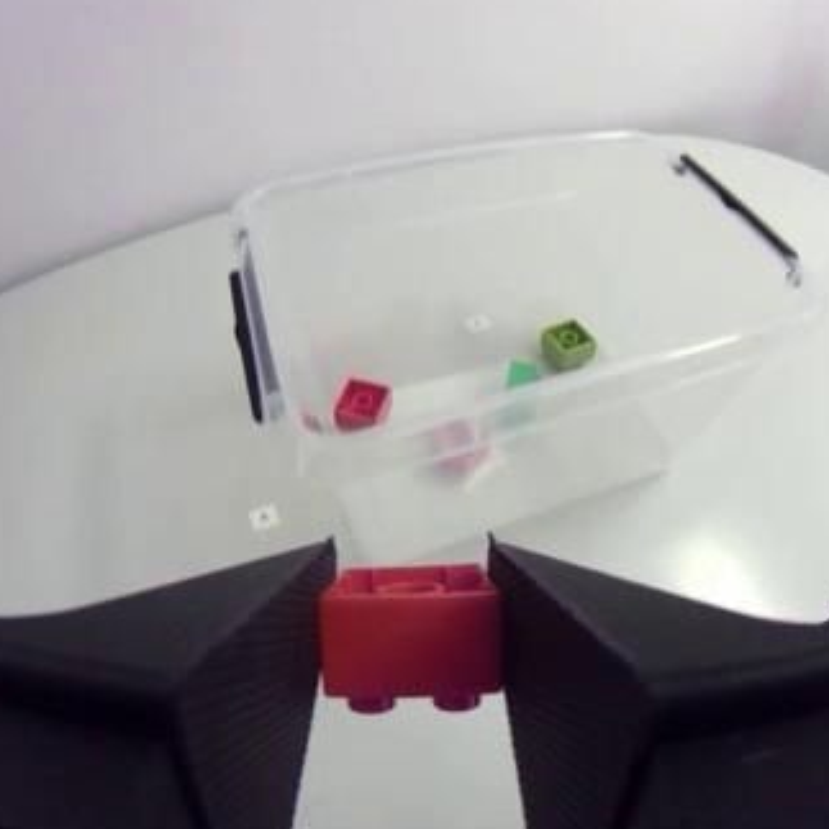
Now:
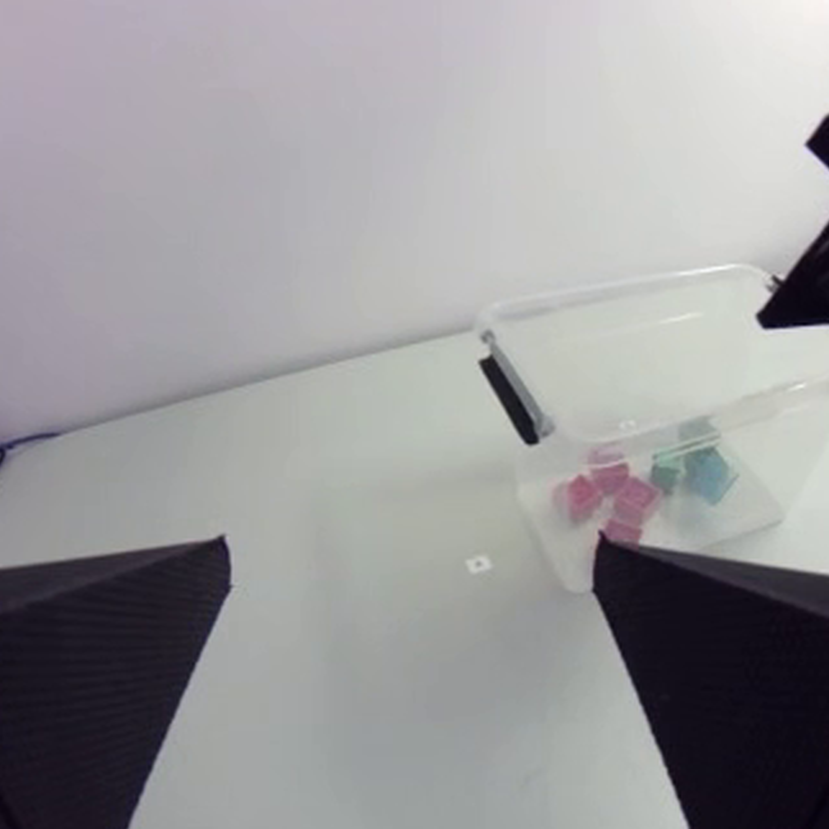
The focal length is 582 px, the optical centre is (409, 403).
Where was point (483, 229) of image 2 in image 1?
[313, 73]
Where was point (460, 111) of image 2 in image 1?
out of view
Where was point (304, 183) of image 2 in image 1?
[82, 38]
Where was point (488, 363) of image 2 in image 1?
[237, 280]
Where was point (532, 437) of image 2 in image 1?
[259, 413]
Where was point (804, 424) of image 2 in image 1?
[702, 384]
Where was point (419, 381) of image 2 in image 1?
[227, 262]
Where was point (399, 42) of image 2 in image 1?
out of view
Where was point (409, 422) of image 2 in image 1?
[206, 319]
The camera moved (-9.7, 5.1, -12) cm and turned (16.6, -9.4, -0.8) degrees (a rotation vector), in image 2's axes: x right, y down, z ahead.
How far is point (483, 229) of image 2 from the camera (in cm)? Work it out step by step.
Match in image 1: (313, 73)
Lens distortion: too large to triangulate
Depth ≈ 72.1 cm
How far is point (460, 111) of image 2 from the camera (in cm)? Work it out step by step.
Match in image 1: out of view, so can't triangulate
Depth ≈ 62.5 cm
